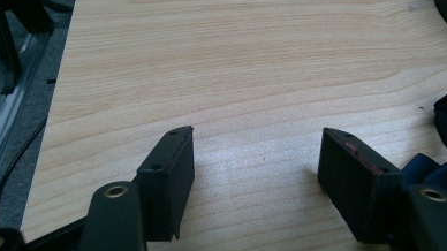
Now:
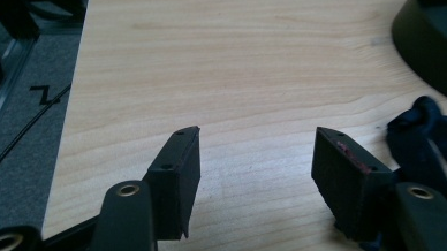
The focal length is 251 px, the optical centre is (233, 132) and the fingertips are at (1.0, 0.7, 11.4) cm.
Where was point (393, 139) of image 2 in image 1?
[443, 122]
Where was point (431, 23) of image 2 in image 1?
out of view
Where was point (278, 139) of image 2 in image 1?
[297, 125]
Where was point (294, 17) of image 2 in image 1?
out of view
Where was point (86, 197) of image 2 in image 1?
[71, 196]
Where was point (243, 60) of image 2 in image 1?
[254, 33]
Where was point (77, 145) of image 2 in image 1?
[63, 135]
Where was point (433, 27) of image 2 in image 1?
out of view
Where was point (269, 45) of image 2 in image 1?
[284, 15]
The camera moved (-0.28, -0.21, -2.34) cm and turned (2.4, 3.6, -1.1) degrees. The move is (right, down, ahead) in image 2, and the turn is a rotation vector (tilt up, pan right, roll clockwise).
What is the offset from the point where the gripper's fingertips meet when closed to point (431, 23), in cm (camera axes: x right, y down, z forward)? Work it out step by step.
Same point in image 1: out of view, so can't triangulate
Estimated depth ≈ 16.8 cm
Right of the camera ≈ 13.4 cm
Down from the camera ≈ -7.4 cm
Offset = (right, down, depth) − fingertips = (13.4, -7.4, 16.8) − (1.0, 0.7, 11.4) = (12.4, -8.1, 5.4) cm
Is that point where the fingertips would close? no
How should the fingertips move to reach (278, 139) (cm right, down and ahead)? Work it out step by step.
Same point in image 1: (297, 125)
Lens distortion: small
Without the rotation = (297, 125) rotated by (-2.4, -3.6, 1.1) degrees = (280, 137)
Shift in x = 280 − 278 = 2 px, too small to triangulate
Estimated depth ≈ 14.7 cm
Right of the camera = (x − centre x) × depth ÷ focal length = (278 − 233) × 14.7 ÷ 251 = 2.6 cm
Down from the camera = (y − centre y) × depth ÷ focal length = (139 − 132) × 14.7 ÷ 251 = 0.4 cm
Offset = (right, down, depth) − fingertips = (2.6, 0.4, 14.7) − (1.0, 0.7, 11.4) = (1.6, -0.3, 3.3) cm
Is that point where the fingertips would close? no
